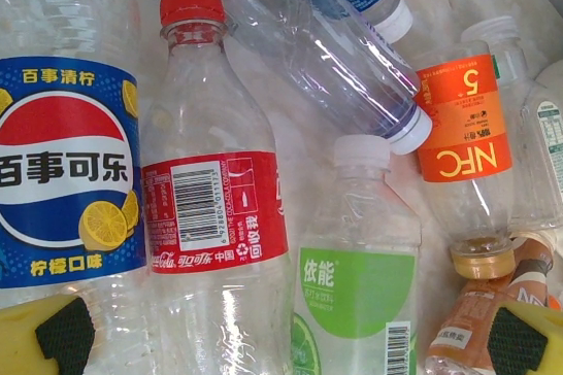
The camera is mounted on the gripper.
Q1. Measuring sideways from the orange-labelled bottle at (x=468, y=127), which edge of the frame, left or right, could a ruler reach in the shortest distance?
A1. right

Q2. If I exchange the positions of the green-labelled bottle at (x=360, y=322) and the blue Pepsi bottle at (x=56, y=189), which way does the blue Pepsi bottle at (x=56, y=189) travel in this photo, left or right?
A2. right

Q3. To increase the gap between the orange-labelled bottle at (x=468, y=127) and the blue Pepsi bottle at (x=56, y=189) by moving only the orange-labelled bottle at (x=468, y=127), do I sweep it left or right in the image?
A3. right

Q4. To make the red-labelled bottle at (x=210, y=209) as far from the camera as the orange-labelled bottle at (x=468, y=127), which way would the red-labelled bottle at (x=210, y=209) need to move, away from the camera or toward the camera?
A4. away from the camera

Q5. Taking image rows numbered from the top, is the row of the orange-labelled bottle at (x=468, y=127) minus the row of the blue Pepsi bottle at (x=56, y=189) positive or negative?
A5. negative

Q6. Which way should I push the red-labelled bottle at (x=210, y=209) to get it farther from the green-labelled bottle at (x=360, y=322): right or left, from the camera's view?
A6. left

